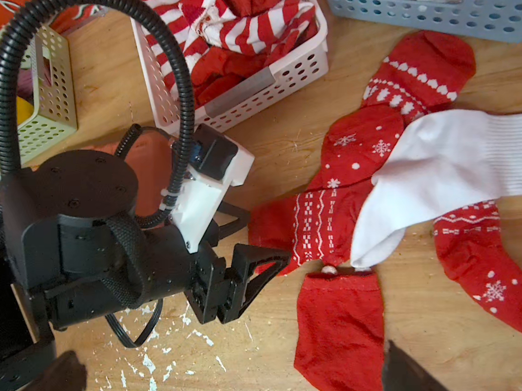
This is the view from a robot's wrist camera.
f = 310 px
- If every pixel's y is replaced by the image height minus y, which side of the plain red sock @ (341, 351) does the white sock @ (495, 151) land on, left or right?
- Right.
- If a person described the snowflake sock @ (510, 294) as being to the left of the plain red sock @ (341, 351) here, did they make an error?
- Yes.
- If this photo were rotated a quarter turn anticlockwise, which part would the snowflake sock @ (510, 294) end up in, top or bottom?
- Top.
